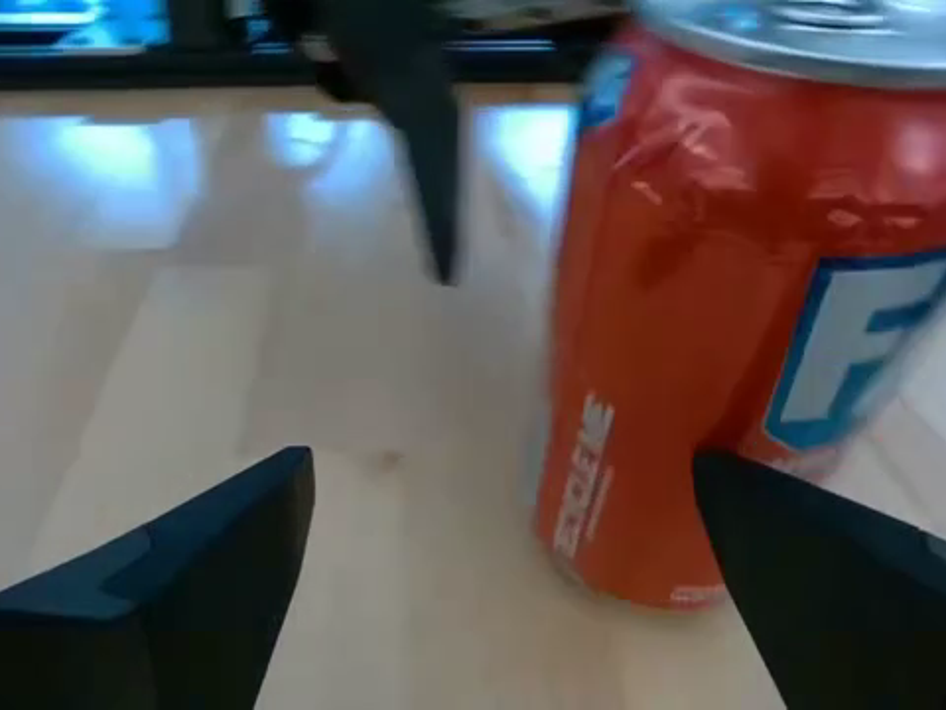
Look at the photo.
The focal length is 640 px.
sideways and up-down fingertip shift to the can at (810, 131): 3.6 centimeters to the right, then 5.5 centimeters up
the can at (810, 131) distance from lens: 8.0 centimeters
